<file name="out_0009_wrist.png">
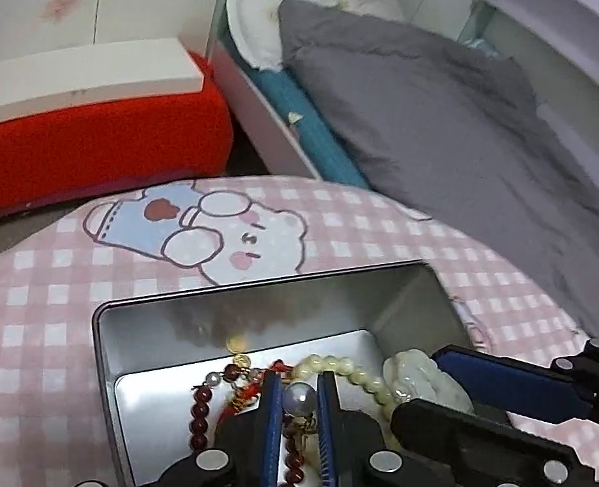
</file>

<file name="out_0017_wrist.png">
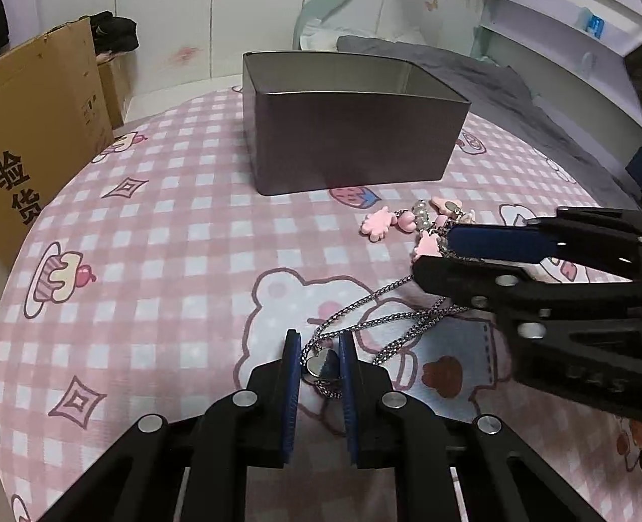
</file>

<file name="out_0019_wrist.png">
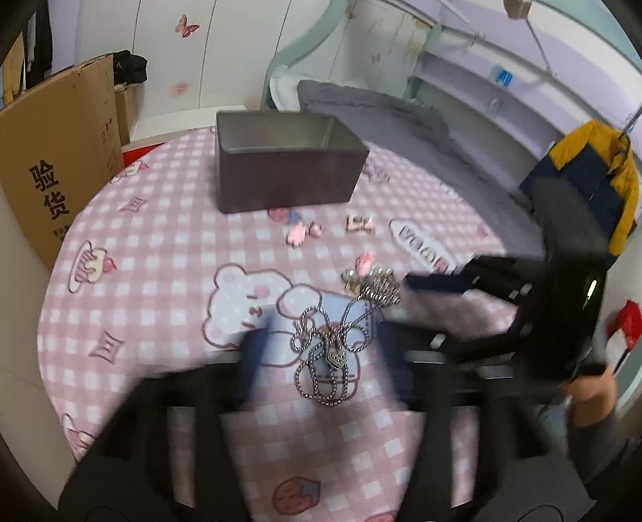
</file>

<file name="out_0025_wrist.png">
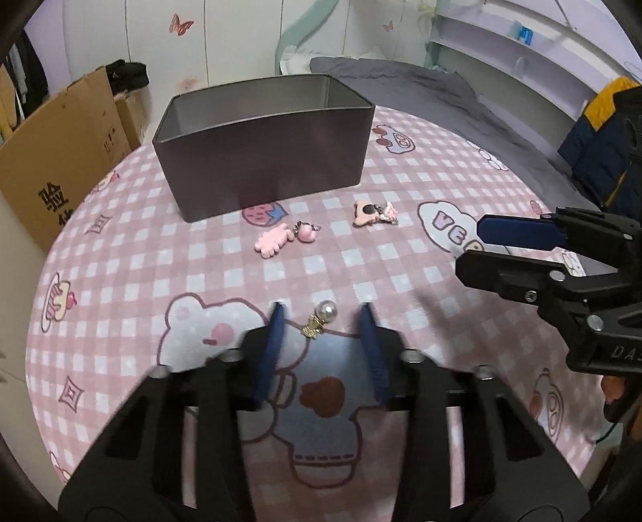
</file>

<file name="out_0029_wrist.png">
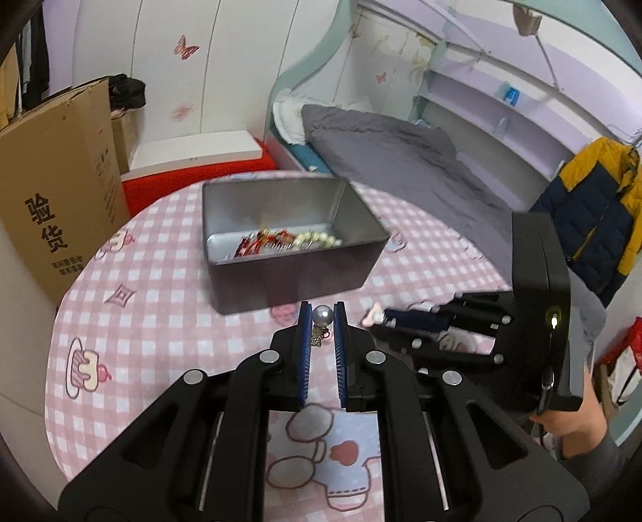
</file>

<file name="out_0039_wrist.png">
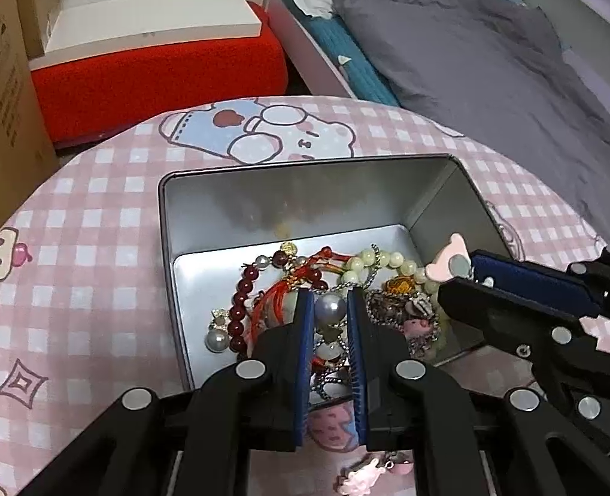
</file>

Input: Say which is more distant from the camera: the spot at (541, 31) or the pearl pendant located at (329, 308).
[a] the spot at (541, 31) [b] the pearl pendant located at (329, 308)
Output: [a]
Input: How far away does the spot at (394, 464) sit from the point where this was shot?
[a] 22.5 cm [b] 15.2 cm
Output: [b]
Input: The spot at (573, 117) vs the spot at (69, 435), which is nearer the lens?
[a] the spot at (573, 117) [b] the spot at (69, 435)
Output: [b]
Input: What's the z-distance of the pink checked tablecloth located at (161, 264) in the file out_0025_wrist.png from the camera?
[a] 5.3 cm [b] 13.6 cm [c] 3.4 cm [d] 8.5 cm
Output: [b]
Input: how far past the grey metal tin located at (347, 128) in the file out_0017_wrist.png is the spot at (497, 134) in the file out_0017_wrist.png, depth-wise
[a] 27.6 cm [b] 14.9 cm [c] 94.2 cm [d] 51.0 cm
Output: [b]
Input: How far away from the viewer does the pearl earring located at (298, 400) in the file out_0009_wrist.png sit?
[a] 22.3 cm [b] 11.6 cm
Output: [b]
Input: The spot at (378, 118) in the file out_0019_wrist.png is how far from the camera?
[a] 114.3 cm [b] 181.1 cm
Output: [a]
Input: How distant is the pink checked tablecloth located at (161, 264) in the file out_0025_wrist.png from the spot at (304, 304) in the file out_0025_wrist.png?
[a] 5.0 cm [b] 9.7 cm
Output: [b]
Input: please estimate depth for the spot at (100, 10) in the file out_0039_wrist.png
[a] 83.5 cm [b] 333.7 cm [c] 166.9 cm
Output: [a]
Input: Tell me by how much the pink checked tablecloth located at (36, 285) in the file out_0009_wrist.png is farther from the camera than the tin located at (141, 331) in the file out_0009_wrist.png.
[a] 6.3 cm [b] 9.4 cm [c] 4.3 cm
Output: [c]
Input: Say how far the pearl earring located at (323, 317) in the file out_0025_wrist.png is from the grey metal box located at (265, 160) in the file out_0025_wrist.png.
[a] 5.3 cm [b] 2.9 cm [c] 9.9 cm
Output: [c]
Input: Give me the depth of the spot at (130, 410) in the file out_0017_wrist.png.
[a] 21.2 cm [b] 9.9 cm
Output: [b]
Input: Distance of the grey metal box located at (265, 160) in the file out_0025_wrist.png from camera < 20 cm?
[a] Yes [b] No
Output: [a]
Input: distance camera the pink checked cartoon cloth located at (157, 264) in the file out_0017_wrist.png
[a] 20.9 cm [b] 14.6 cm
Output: [b]
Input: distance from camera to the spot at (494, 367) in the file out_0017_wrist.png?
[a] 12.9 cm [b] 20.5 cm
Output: [a]
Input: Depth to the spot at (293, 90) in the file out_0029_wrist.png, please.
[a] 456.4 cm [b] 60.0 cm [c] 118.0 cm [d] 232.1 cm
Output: [c]
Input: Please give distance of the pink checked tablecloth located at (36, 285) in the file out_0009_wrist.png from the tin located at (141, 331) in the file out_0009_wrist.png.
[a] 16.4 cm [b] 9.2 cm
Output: [b]
